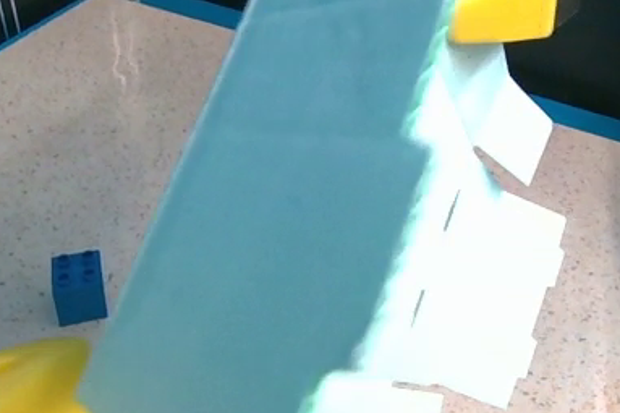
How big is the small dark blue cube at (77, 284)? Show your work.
Physical size ≈ 4.9 cm
Edge pixels: (74, 253), (82, 322)
Apparent size = sqrt((82 - 74)^2 + (322 - 253)^2) = 69 px
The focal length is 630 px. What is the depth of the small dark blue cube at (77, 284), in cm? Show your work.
Depth = focal length * physical size / apparent size = 630 * 4.9 / 69 = 44.7 cm
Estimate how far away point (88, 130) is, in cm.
60.5
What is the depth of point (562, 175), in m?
0.662
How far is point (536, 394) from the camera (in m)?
0.452
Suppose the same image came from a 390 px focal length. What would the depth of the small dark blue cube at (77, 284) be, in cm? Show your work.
Depth = focal length * physical size / apparent size = 390 * 4.9 / 69 = 27.7 cm
